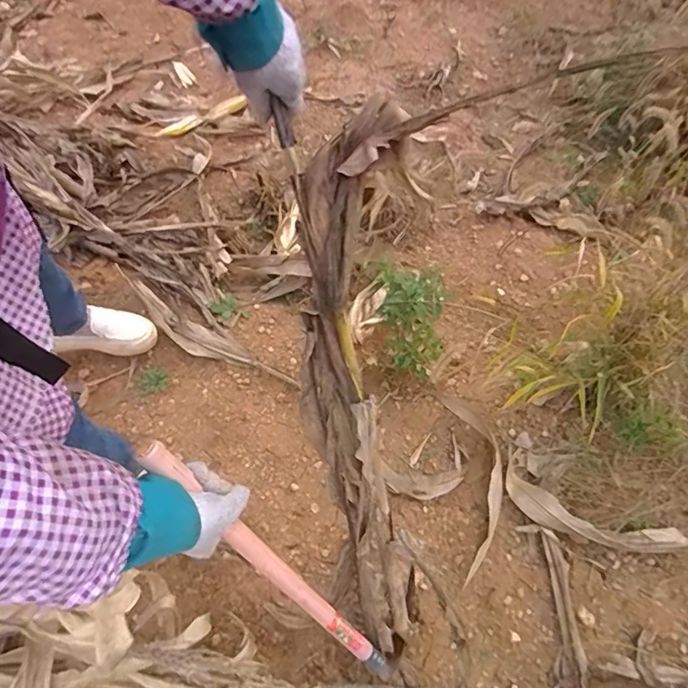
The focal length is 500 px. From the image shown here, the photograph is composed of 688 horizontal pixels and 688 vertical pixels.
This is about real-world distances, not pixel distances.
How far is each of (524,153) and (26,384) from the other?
5.084 ft

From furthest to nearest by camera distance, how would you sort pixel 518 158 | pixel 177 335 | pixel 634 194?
pixel 518 158
pixel 634 194
pixel 177 335

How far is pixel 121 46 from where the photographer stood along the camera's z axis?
2.02 m

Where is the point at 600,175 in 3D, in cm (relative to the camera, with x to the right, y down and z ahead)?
(77.6, -51.1, 152.2)

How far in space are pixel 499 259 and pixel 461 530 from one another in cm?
69.4

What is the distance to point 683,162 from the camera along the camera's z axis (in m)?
1.27

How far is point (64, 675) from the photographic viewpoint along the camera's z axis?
77.0 centimetres

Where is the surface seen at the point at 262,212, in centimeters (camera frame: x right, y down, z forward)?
(-22.8, -37.0, 140.3)

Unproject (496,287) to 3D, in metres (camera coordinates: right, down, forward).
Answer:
(0.385, -0.144, 1.268)

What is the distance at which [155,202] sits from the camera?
1443mm

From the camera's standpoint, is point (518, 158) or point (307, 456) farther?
point (518, 158)

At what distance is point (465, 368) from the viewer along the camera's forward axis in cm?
119.2

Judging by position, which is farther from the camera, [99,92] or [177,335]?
[99,92]

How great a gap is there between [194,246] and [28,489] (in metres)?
1.06

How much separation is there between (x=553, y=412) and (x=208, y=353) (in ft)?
2.67

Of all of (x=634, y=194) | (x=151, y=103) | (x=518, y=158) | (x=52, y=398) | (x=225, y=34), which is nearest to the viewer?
(x=225, y=34)

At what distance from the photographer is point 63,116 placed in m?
1.67

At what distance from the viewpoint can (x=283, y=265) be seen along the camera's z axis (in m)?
1.30

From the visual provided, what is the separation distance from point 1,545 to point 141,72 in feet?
6.59

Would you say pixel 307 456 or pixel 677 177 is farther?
pixel 677 177

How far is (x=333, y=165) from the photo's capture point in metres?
0.56

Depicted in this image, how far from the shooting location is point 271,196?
4.549ft

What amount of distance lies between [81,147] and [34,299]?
3.369ft
